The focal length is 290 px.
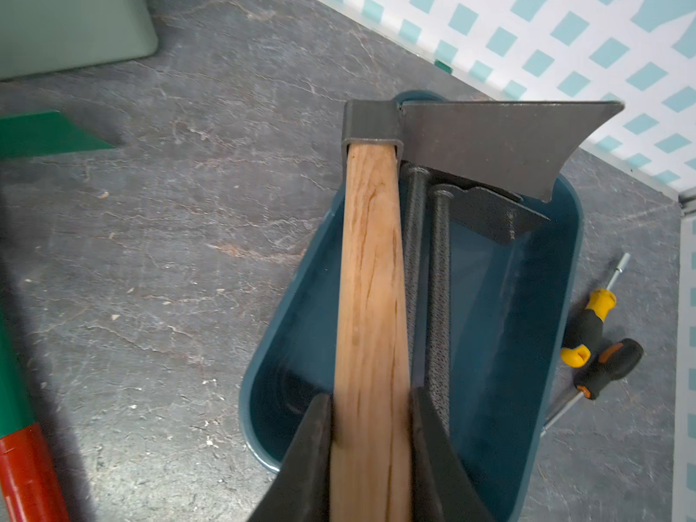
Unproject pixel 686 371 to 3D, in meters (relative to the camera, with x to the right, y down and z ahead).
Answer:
(0.513, 0.157, 0.410)

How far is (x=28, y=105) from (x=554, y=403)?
0.642 metres

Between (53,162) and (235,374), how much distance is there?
26.1 centimetres

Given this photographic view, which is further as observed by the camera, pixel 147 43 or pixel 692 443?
pixel 692 443

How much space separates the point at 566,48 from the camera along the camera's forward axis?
362mm

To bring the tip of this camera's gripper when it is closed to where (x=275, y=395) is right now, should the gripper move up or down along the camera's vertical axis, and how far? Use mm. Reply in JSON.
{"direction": "down", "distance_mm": 65}

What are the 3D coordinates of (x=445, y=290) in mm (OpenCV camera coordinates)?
(94, 26, 275)

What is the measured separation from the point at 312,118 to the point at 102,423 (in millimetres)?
349

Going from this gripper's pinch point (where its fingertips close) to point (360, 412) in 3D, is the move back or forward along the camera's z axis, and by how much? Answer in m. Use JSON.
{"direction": "back", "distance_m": 0.019}

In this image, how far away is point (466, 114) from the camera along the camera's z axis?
15.2 centimetres

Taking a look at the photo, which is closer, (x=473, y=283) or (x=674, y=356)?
(x=473, y=283)

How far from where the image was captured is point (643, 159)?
1.470ft

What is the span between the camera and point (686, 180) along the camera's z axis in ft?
1.467

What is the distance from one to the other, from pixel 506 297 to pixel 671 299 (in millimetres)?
292

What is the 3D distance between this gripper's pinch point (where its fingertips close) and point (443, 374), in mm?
176

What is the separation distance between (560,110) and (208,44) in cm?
38.5

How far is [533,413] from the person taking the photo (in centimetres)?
25.9

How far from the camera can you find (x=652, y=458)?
0.349 meters

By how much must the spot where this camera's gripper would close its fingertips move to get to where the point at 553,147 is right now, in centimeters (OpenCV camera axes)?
(11.1, -10.9, 6.2)

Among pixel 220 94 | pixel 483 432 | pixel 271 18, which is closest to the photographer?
pixel 483 432

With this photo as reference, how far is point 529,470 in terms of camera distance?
0.803 feet

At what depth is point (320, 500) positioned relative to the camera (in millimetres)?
57

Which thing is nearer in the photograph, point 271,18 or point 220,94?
point 220,94

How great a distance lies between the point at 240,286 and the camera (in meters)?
0.308

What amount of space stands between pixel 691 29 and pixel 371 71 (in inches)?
14.40

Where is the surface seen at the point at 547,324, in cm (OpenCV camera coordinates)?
(20.5, 6.1, 28.8)

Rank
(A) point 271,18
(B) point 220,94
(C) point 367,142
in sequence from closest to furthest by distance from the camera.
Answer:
(C) point 367,142 < (B) point 220,94 < (A) point 271,18
